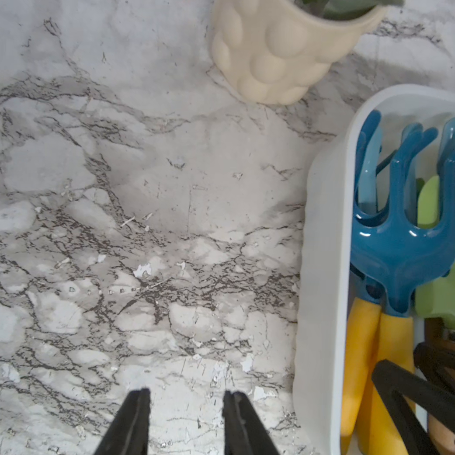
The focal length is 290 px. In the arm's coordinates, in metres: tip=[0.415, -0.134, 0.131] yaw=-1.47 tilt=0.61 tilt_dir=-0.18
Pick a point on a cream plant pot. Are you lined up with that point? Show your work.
Cream plant pot: pixel (276, 46)
Spot straight below the gripper: (154, 335)
Error right in the picture ≈ 0.064 m
Error up in the picture ≈ 0.163 m
Picture right, in the arm's axes = (cos(yaw), sin(yaw)) = (cos(-1.47), sin(-1.47)) = (0.101, -0.995)
Picture up, in the arm's axes = (-sin(yaw), cos(yaw)) = (0.995, 0.101)
Move = error right × picture right + error up × picture up = 0.064 × (0.101, -0.995) + 0.163 × (0.995, 0.101) = (0.169, -0.047) m
New position = tip + move = (0.415, -0.134) + (0.169, -0.047) = (0.584, -0.181) m
Distance to move = √(0.169² + (-0.047)²) = 0.175 m
Lined up (within 0.02 m)? 0.175 ≥ 0.02, so no
